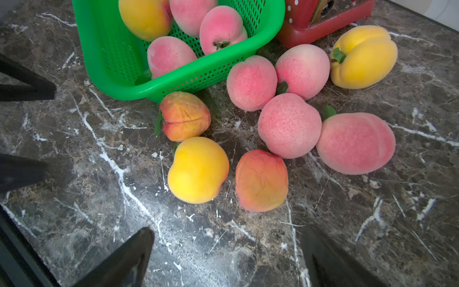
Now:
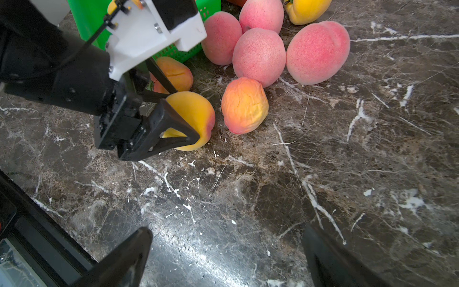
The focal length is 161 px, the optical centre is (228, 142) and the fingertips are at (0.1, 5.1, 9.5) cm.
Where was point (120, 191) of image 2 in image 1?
[106, 226]
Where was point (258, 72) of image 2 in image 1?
[285, 151]
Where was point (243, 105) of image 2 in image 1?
[263, 195]
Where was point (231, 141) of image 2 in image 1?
[237, 205]
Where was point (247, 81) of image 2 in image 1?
[274, 168]
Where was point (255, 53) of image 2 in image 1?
[289, 134]
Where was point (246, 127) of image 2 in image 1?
[260, 210]
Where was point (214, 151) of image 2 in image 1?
[217, 210]
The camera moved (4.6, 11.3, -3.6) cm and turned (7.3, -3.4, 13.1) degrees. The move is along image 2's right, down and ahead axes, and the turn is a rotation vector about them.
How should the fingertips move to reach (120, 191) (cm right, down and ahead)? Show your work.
Match in image 1: (106, 226)
Lens distortion: small
Corrected for the turn = (106, 226) rotated by (-7.3, 3.4, -13.1) degrees = (136, 276)
Shift in y = 276 − 191 = 85 px
Pixels from centre = 276 − 142 = 134 px
Depth = (focal length × move down − pixels from centre × move ahead) / shift = (161 × 11.3 − 134 × (-3.6)) / 85 = (1819.3 − (-482.4)) / 85 = 2301.7 / 85 = 27.1 cm
Right of the camera ≈ -18.2 cm
Down from the camera ≈ 7.7 cm
From the fingertips = (right, down, depth) − fingertips = (-18.2, 7.7, 27.1) − (0.1, 5.1, 9.5) = (-18.3, 2.6, 17.6) cm
If I closed now, would that point be between the fingertips? no
